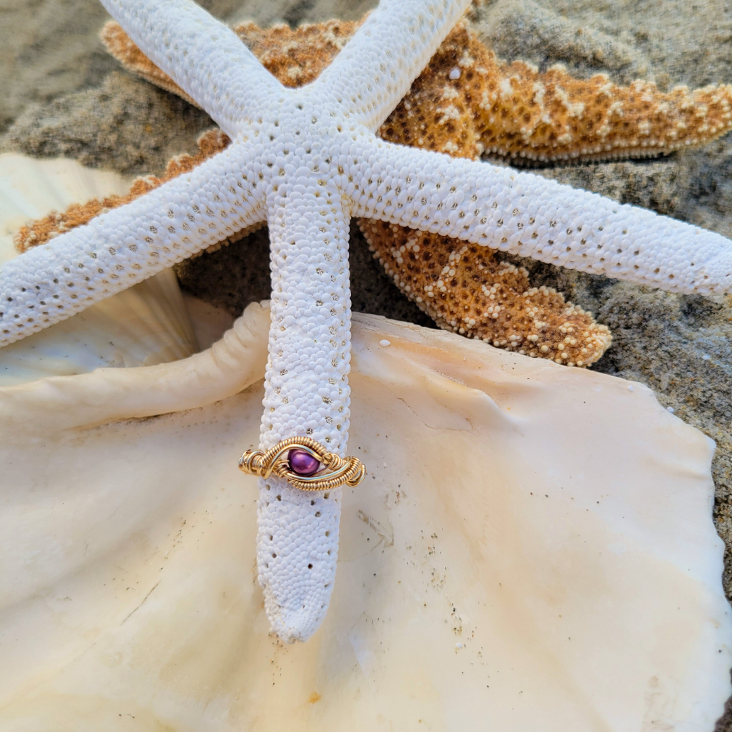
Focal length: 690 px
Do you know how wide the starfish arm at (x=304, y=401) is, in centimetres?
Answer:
about 1.4 centimetres
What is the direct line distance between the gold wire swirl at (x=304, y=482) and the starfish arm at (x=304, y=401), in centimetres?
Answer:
about 1.3 centimetres
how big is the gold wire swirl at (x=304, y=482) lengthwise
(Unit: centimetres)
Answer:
about 2.1 centimetres
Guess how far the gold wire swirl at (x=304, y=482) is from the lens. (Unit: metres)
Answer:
about 0.113 metres
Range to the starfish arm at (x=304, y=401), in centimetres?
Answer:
about 11.6 centimetres
